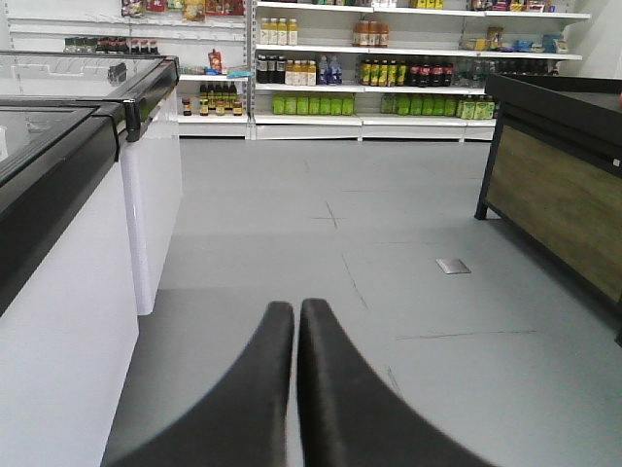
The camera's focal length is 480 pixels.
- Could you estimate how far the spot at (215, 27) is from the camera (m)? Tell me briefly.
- Roughly 3.93 metres from the viewpoint.
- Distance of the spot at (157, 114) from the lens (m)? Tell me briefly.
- Approximately 1.27 metres.
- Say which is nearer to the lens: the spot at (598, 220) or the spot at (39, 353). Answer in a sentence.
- It looks like the spot at (39, 353) is nearer.
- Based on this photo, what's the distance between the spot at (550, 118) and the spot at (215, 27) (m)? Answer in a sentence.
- The distance is about 2.85 metres.
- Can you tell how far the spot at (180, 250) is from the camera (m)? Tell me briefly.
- 2.16 metres from the camera.
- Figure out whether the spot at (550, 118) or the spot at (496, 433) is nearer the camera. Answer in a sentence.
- It's the spot at (496, 433).
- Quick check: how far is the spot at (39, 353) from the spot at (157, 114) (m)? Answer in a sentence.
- I get 0.84 metres.
